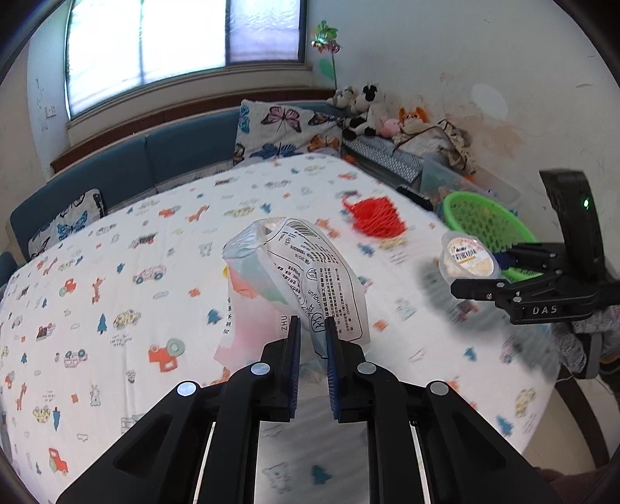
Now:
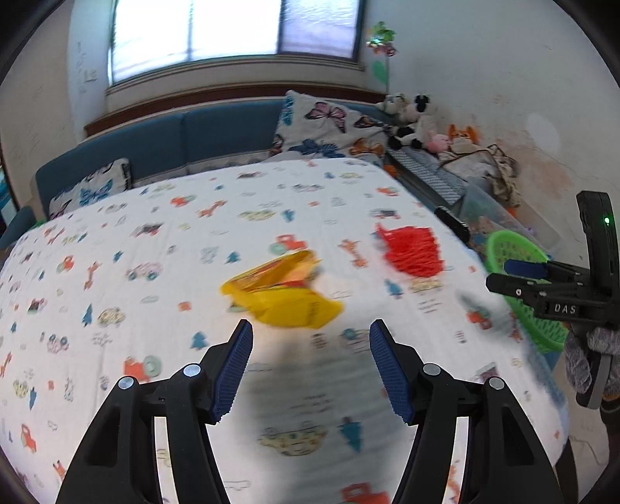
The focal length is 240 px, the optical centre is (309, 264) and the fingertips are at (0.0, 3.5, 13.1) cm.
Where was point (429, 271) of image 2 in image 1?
[393, 231]
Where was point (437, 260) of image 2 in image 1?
[398, 221]
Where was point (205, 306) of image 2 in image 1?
[213, 288]
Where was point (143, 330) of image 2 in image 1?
[160, 320]
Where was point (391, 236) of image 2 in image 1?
[356, 208]
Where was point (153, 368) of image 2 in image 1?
[177, 348]
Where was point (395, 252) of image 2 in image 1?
[361, 220]
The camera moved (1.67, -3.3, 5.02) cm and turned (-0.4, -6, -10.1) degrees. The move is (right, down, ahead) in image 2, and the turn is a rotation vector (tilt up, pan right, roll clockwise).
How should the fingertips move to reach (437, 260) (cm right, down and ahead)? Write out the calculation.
Same point in image 1: (398, 221)
Lens distortion: too large to triangulate
Depth ≈ 25.6 cm
Right of the camera ≈ 15.3 cm
Down from the camera ≈ -0.4 cm
From the fingertips = (right, down, depth) - fingertips = (15.3, -0.4, 25.6) - (0.0, 3.5, 13.1) = (15.3, -3.9, 12.5) cm
Between the fingers? no
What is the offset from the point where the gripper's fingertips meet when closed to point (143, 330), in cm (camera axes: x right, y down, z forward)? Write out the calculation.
Same point in image 1: (160, 320)
Lens distortion: too large to triangulate
Depth ≈ 19.1 cm
Right of the camera ≈ -16.7 cm
Down from the camera ≈ 6.6 cm
From the fingertips = (right, down, depth) - fingertips = (-16.7, 6.6, 19.1) - (0.0, 3.5, 13.1) = (-16.7, 3.1, 6.0) cm
Between the fingers? no
